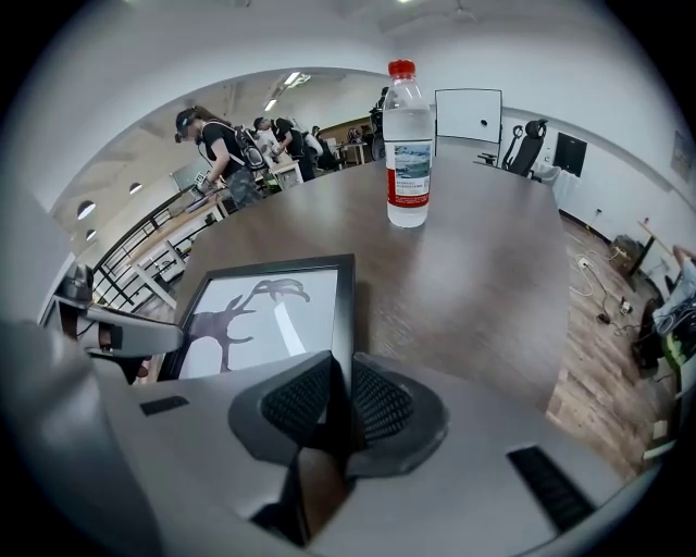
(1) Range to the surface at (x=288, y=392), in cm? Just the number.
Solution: 6.5
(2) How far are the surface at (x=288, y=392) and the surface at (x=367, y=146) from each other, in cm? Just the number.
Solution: 466.1
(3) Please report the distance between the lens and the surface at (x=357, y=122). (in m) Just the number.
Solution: 3.203
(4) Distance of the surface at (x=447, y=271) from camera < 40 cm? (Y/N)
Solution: Y.
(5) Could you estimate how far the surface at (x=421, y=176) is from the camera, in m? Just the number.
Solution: 0.186
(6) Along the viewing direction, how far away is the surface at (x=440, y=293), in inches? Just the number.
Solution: 6.0
